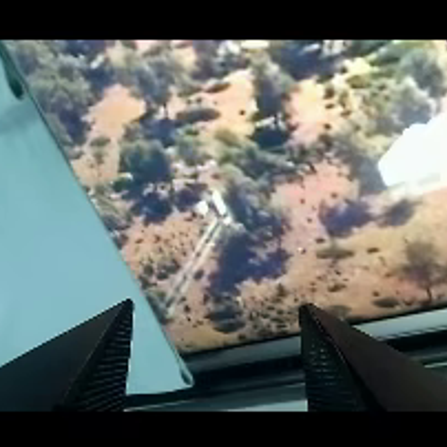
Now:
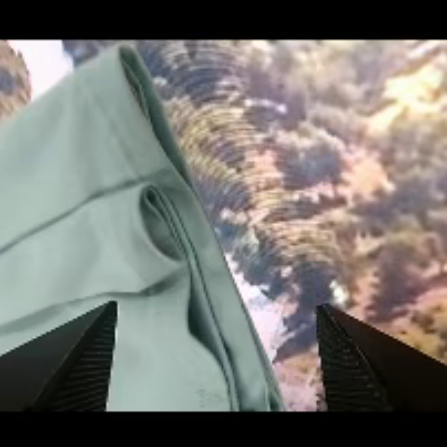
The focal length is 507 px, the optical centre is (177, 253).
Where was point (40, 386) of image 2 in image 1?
on the gripper
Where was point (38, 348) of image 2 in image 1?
on the gripper
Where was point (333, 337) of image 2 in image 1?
on the gripper
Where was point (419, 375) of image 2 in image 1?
on the gripper
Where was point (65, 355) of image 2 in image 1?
on the gripper
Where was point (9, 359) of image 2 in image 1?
on the gripper
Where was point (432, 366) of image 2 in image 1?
on the gripper
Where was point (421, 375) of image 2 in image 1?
on the gripper
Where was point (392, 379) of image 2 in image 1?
on the gripper
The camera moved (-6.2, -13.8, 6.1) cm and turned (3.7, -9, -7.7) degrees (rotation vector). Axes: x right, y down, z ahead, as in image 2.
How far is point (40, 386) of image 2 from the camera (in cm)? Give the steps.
Same point in image 1: it moves with the camera, so can't triangulate
Depth by eye ≈ 12.4 cm
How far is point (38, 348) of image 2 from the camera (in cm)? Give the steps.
Same point in image 1: it moves with the camera, so can't triangulate
Depth by eye ≈ 13.4 cm
